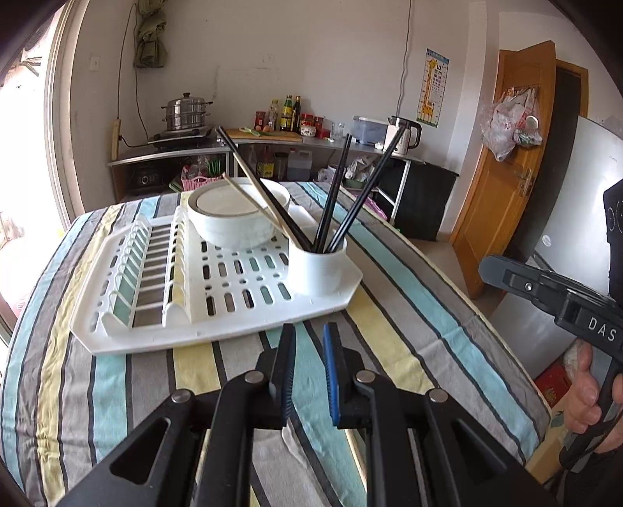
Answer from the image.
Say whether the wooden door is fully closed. No, it's open.
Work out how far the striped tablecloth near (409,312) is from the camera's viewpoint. approx. 300 mm
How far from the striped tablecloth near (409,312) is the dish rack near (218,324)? approx. 240 mm
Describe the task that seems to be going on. Someone seems to be using hand-held grippers to handle chopsticks and dishware at a table.
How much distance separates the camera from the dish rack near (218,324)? approx. 237 mm
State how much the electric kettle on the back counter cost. Can't tell from the photo.
